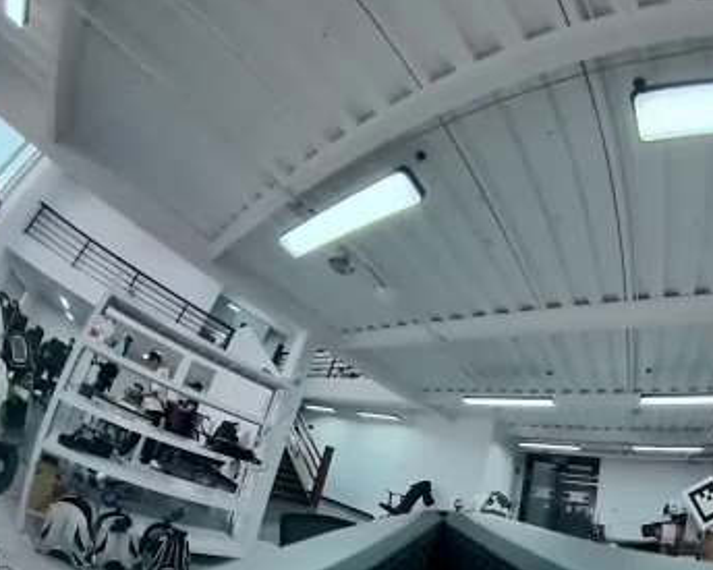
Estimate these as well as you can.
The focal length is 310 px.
At what distance from the camera does pixel [653, 214] appear in feet? No need to be exact. Reply in plain English.
Close to 4 feet.
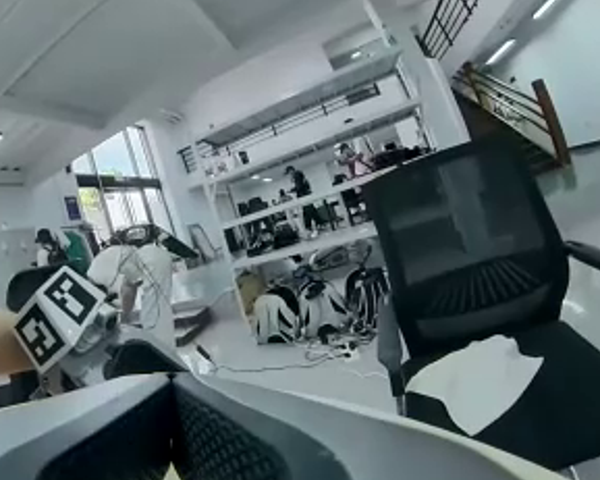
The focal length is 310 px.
At what distance from the camera does pixel [277, 40] appear in feet? No need to be exact. Reply in plain English.
Close to 10 feet.
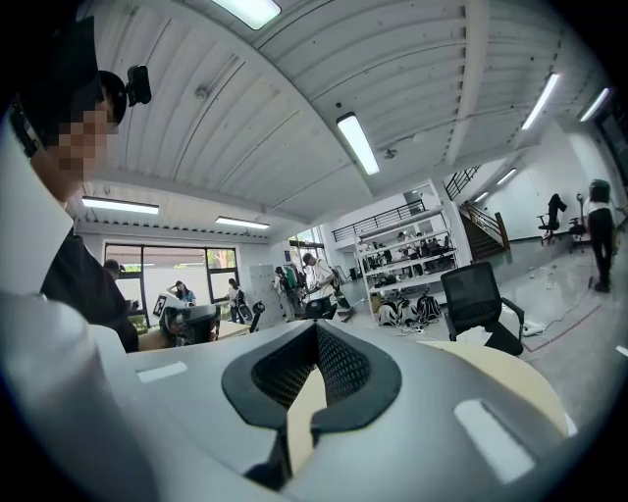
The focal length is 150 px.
At what distance from the camera does pixel [210, 171] appear in feet? No need to be exact. Reply in plain English.
Close to 5 feet.
